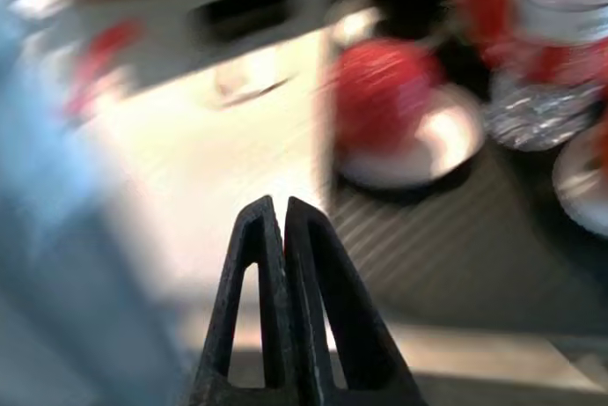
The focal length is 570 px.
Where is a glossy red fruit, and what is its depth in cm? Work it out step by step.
Pixel: (385, 70)
Opposite edges: (333, 95), (430, 95)
Apparent size = 430 − 333 = 97 px
Physical size ≈ 7.0 cm
Distance from the camera = focal length × physical size ÷ apparent size = 570 × 7.0 ÷ 97 = 41.1 cm
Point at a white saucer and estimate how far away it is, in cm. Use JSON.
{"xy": [448, 141], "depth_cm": 44.0}
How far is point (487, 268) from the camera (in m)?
0.383
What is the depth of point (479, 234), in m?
0.399
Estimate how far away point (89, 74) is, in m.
0.578
